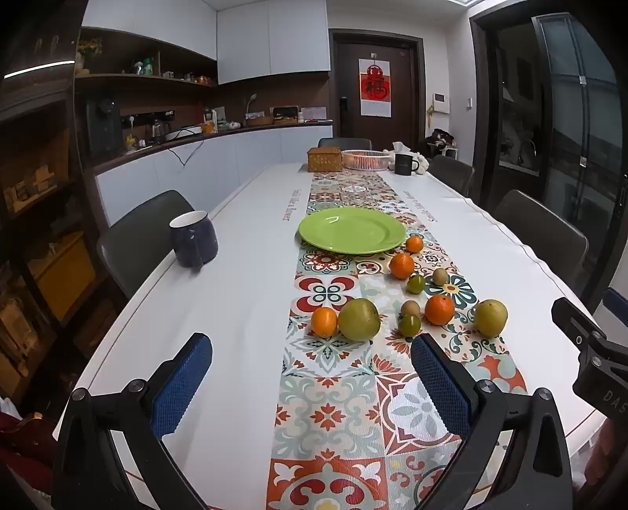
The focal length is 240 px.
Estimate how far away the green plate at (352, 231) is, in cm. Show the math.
Physical span: about 21.6 cm
Edges: (298, 230), (404, 230)
Span in pixels = 404 - 298 = 106 px
Depth = focal length * physical span / span in pixels = 240 * 21.6 / 106 = 48.9 cm
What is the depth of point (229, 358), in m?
0.25
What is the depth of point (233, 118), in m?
2.03
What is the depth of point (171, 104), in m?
1.43
